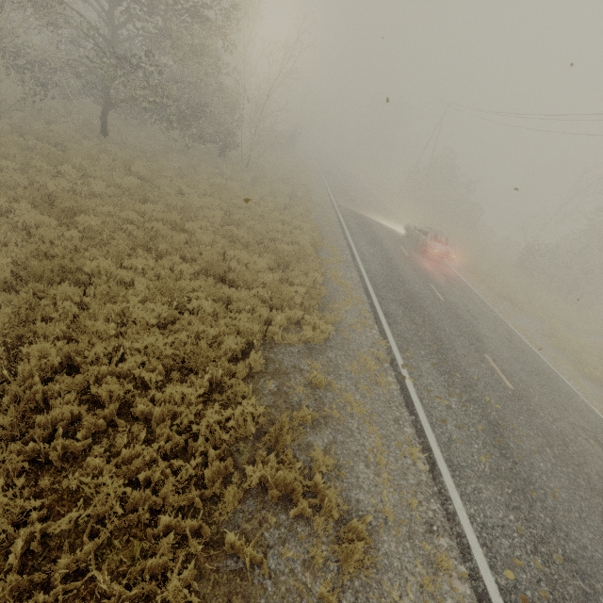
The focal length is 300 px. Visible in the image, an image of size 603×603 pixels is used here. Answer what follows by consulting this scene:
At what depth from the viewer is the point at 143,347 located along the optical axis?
5.55m

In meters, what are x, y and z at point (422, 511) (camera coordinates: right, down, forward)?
(2.03, 3.52, 5.07)

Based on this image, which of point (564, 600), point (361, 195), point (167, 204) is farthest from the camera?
point (361, 195)

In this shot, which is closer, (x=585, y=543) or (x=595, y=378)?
(x=585, y=543)

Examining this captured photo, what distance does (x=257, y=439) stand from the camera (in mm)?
5203

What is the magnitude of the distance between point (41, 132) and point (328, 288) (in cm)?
1440

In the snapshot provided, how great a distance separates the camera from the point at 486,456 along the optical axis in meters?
6.28

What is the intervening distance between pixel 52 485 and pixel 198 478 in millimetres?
1784

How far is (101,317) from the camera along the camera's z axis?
6.06 meters

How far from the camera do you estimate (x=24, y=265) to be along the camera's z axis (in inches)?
245

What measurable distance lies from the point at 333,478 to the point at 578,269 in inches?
1115

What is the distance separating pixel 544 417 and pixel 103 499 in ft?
33.0

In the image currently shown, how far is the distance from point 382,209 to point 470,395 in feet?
76.2

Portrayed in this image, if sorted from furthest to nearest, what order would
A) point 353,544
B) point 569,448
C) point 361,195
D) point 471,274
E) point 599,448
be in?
point 361,195, point 471,274, point 599,448, point 569,448, point 353,544

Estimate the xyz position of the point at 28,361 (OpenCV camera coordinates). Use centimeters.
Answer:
(-445, 98, 492)

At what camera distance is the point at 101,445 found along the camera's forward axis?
428cm

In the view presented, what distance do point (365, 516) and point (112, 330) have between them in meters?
5.54

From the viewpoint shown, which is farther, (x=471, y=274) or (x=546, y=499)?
(x=471, y=274)

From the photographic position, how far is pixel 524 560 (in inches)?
187

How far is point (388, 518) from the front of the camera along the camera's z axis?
4.59 m

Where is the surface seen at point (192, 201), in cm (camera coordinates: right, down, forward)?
(-457, -422, 1267)

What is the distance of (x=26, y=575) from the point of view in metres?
2.94

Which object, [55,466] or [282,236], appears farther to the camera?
[282,236]
